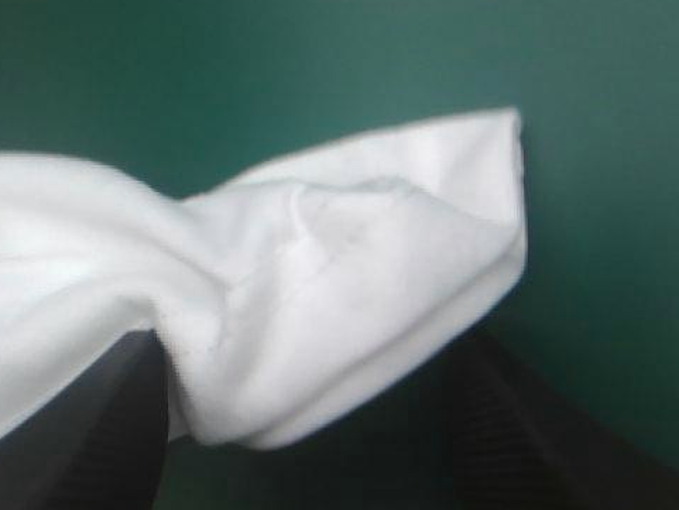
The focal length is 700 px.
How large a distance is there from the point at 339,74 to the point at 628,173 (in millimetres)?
54

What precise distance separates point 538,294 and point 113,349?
7.1 cm

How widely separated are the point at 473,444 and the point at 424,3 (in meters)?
0.077

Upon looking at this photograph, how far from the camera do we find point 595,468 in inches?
3.19

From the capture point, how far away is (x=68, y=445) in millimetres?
83

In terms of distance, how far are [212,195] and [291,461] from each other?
5.3cm

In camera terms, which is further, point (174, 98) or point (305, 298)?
point (174, 98)

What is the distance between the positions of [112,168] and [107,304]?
0.038 m

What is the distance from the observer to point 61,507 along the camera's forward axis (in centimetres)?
7.5

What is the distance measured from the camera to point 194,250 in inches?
4.97

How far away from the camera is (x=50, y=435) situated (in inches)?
3.35

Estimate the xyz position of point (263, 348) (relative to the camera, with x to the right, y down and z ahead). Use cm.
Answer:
(-1.3, 1.6, 11.8)

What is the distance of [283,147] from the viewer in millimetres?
137

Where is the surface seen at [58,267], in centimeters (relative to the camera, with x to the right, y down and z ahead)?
(-5.5, 0.3, 13.4)

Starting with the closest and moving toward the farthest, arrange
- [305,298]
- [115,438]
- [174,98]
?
[115,438] < [305,298] < [174,98]

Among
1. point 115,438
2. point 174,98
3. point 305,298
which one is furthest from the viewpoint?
point 174,98

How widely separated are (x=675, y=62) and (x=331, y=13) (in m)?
0.061

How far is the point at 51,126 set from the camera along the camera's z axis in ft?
0.511

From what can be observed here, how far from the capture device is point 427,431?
13.0 centimetres

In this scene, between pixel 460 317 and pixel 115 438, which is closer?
pixel 115 438

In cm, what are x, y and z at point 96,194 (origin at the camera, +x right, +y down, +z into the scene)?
(-4.8, -1.2, 13.6)

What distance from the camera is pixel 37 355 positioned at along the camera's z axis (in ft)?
0.424
